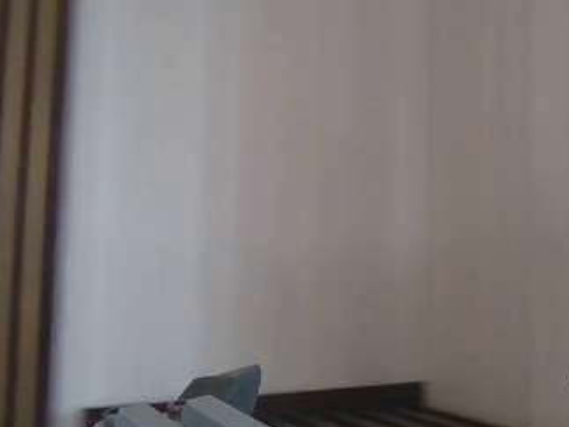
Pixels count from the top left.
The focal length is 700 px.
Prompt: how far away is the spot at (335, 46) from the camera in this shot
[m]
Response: roughly 0.442 meters

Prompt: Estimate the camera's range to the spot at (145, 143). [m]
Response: roughly 0.401 meters

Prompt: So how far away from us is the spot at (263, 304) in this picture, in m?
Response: roughly 0.410 meters

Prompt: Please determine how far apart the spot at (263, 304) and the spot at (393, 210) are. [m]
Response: roughly 0.103 meters

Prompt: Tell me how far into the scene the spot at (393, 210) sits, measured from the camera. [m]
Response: roughly 0.441 meters

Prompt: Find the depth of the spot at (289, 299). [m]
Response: roughly 0.416 meters

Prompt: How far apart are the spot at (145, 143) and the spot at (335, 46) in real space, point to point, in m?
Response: roughly 0.134 meters

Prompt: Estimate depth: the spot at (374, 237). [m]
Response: roughly 0.436 meters

